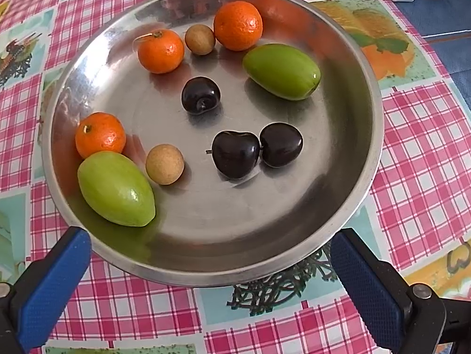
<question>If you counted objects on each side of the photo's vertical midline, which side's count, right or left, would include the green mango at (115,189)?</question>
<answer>left</answer>
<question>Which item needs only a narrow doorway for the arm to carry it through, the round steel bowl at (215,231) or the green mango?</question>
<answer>the green mango</answer>
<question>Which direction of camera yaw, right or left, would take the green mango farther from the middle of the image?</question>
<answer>right</answer>
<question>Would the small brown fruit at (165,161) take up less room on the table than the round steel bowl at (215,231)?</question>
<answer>yes</answer>
